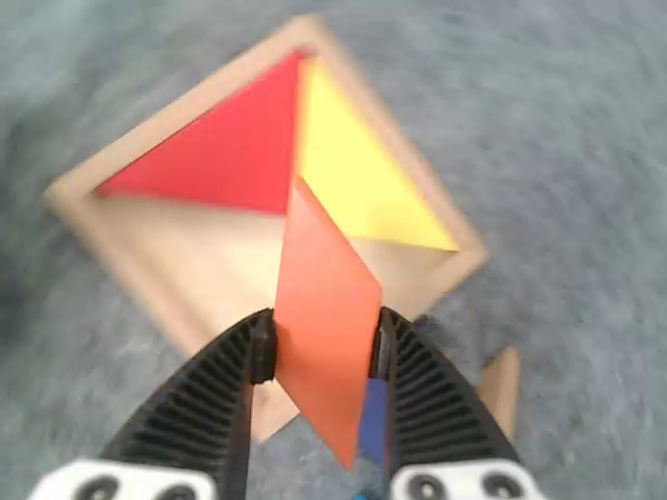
What's the camera's distance to the red triangle located at <224, 156>?
Options: 12.3 inches | 7.0 inches
Answer:
7.0 inches
Where along the depth axis is the yellow triangle located at <354, 177>, counting from the camera?
Options: 7.4 inches | 3.9 inches | 14.0 inches
Answer:
7.4 inches
Please compare the spot at pixel <627, 358> and the tray located at <178, 255> and say which is nearer to the camera.
Options: the spot at pixel <627, 358> | the tray located at <178, 255>
Answer:
the tray located at <178, 255>
How long would a straight line from the red triangle located at <224, 156> to the yellow triangle located at <354, 177> be?
Options: 2.0 inches | 3.3 inches
Answer:
2.0 inches
Which has the larger distance to the camera, the spot at pixel <530, 35> or the spot at pixel <112, 285>?
Options: the spot at pixel <112, 285> | the spot at pixel <530, 35>
Answer:
the spot at pixel <530, 35>
Please report the distance between the lens and the spot at pixel <590, 274>.
Options: 24.4 inches | 14.2 inches | 8.3 inches
Answer:
8.3 inches
Distance, the tray located at <178, 255> to the spot at pixel <451, 217>?
Options: 1.0 inches | 4.3 inches | 2.1 inches
Answer:
4.3 inches
what is distance of the spot at pixel <467, 61> to the camera
Options: 13.8 inches | 2.7 inches | 8.0 inches | 4.7 inches
Answer:
8.0 inches
